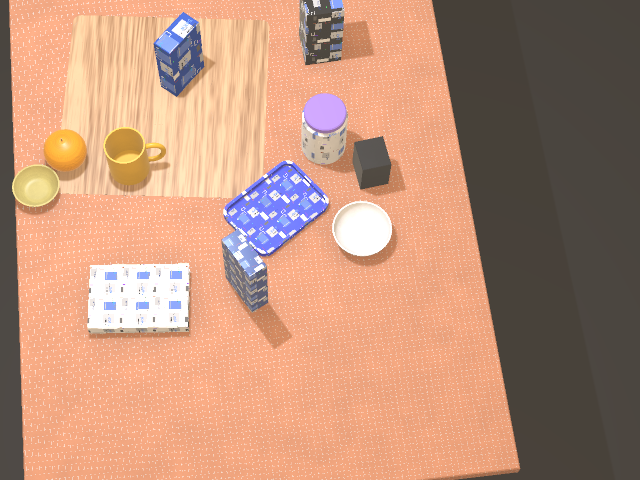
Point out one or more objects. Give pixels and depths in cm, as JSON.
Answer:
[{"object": "mug", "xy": [129, 155], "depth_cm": 251.4}, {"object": "box", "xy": [245, 270], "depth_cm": 223.3}]

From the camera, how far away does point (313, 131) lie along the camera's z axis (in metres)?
2.410

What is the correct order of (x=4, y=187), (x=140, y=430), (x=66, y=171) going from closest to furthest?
1. (x=140, y=430)
2. (x=66, y=171)
3. (x=4, y=187)

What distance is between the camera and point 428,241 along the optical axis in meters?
2.460

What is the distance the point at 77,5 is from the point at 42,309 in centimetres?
67.4

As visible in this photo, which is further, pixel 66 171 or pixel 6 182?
pixel 6 182

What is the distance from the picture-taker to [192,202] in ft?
8.141

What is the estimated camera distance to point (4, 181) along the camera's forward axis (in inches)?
132.80

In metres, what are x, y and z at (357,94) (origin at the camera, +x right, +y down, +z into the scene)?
(0.076, -0.294, 2.587)

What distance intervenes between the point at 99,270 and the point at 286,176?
0.408 meters

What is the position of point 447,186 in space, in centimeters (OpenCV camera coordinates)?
(25.0, -10.5, 250.8)

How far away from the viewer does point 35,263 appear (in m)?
2.423

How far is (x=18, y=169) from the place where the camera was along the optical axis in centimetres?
250.1

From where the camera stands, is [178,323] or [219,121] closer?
[178,323]

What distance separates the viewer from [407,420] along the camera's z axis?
231.7 centimetres

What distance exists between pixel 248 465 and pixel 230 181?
0.565 metres

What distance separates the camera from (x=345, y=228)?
246.1 centimetres

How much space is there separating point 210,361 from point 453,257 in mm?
504
